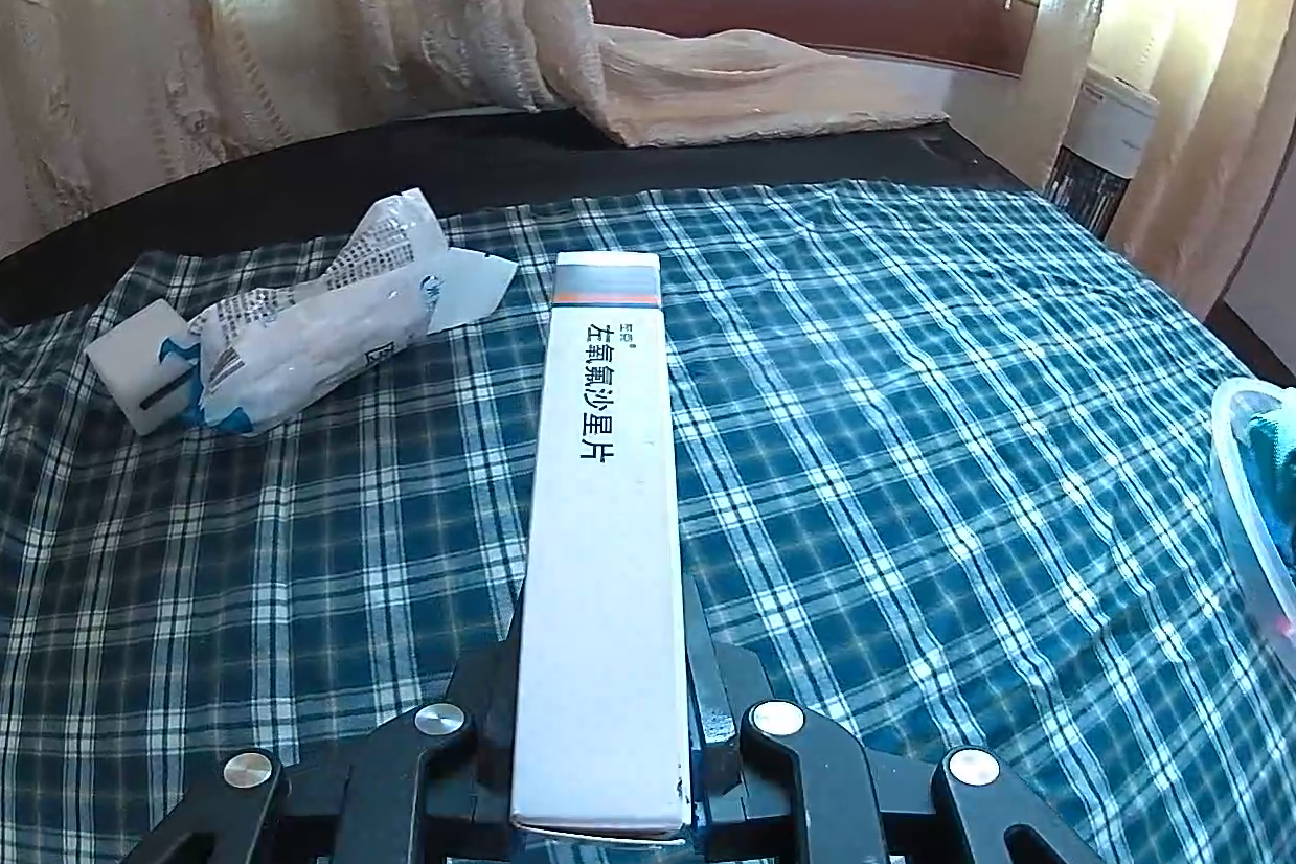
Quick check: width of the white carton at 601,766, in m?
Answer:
It's about 0.019 meters across.
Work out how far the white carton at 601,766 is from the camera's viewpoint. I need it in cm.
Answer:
Somewhere near 6.6 centimeters.
